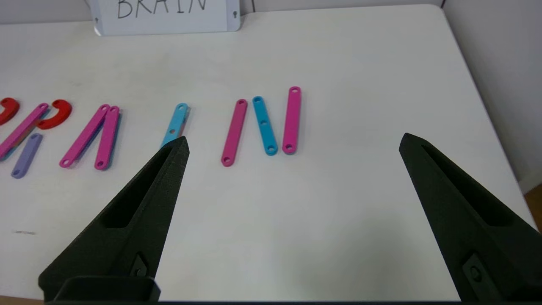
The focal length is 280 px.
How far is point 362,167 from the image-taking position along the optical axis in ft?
1.197

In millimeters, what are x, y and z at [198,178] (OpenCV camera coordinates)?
(-104, 31, 386)

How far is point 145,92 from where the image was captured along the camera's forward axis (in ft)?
1.649

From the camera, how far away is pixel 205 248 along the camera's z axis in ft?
1.073

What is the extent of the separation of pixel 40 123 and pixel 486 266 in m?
0.623

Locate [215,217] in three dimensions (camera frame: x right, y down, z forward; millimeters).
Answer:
(-73, 78, 349)

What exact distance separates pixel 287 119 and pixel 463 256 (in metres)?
0.343

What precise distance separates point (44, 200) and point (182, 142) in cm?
40.7

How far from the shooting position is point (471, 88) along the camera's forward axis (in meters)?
0.425

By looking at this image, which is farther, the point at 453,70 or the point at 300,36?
the point at 300,36

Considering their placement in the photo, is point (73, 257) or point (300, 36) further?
point (300, 36)

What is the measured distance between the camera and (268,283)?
0.298m

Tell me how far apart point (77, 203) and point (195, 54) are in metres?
0.337

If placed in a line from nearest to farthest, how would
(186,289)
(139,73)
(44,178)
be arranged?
(186,289) → (44,178) → (139,73)

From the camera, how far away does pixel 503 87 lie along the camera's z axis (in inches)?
15.98

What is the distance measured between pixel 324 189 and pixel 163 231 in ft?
0.911

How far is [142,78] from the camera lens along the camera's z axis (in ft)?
1.723

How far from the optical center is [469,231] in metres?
0.080

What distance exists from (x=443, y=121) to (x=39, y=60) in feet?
2.631

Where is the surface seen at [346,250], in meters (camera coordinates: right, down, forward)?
(0.082, 0.105, 0.308)

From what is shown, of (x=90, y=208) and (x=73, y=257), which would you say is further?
(x=90, y=208)

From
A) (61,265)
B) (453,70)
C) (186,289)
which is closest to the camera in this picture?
(61,265)

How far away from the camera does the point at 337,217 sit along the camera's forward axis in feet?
1.084
